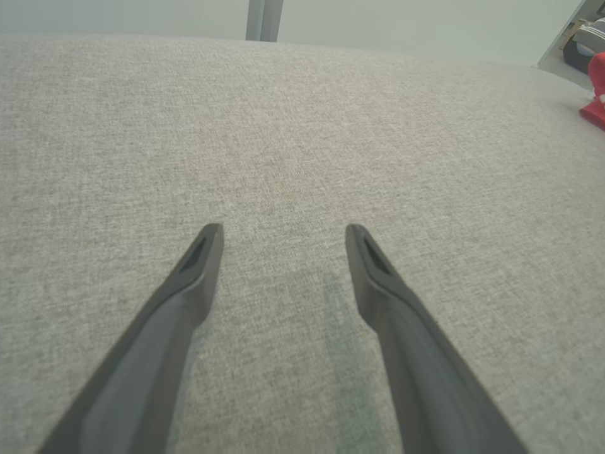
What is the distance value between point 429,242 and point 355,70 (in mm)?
169

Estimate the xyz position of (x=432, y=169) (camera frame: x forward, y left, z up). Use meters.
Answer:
(0.176, -0.072, 0.032)

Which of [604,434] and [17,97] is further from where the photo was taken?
[17,97]

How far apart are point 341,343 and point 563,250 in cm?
13.3

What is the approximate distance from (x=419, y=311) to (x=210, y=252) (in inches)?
2.29

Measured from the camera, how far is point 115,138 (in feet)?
0.434

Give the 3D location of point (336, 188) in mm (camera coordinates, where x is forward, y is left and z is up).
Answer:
(145, -16, 18)

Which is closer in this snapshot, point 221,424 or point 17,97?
point 221,424

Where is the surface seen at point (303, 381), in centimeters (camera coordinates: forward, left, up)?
(9.1, 0.0, -4.5)

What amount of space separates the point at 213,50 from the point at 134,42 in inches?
2.13

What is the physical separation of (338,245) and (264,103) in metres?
0.105

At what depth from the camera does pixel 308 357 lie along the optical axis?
9.5cm

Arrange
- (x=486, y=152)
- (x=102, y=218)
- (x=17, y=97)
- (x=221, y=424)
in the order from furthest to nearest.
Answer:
(x=486, y=152) → (x=17, y=97) → (x=102, y=218) → (x=221, y=424)

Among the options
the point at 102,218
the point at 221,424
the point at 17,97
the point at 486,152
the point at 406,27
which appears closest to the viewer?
the point at 221,424

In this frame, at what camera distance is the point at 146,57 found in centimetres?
18.8

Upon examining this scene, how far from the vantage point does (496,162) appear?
0.200m

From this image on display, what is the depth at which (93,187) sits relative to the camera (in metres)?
0.112

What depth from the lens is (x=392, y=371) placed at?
76 millimetres

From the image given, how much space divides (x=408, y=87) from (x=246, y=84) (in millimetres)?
135

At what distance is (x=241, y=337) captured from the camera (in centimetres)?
9.3

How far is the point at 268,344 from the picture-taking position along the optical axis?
94 millimetres

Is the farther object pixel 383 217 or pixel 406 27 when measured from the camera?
pixel 406 27

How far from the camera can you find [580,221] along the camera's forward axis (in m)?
0.181
